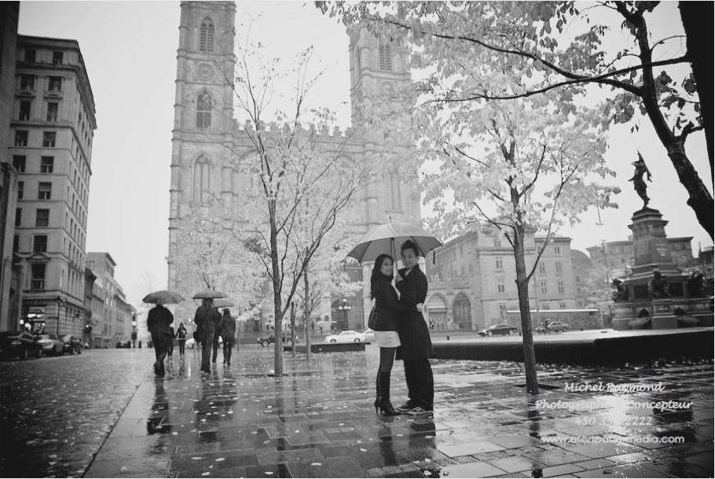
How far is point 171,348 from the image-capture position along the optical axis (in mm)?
19062

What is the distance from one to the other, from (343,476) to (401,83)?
71.3 m

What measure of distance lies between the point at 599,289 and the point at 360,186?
6381 centimetres

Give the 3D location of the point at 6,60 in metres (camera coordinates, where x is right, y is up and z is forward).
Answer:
(-8.56, 4.35, 11.30)

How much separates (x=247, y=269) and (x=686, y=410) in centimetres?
2402

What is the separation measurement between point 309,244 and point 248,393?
468 inches

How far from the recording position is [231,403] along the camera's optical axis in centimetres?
685

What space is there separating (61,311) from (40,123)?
19.5 metres

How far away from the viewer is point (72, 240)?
51375mm

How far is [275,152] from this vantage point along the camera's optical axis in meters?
13.4

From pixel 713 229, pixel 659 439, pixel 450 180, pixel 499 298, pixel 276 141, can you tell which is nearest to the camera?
pixel 713 229

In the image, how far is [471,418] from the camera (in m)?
5.24

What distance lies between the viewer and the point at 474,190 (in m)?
8.02

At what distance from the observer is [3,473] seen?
3576 millimetres

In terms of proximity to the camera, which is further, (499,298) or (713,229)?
(499,298)

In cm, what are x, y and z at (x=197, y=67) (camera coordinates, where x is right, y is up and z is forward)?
(-2308, 2484, 6681)

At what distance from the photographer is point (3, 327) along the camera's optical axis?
31.3 meters

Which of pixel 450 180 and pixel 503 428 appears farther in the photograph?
pixel 450 180

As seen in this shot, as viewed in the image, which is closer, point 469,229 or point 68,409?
point 68,409

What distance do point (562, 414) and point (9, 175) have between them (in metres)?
32.1

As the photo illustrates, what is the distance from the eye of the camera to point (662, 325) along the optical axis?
609 inches

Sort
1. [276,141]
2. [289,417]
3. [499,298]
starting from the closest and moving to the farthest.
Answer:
[289,417] → [276,141] → [499,298]

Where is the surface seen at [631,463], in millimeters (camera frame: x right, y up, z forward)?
(2051, -1677, 3467)
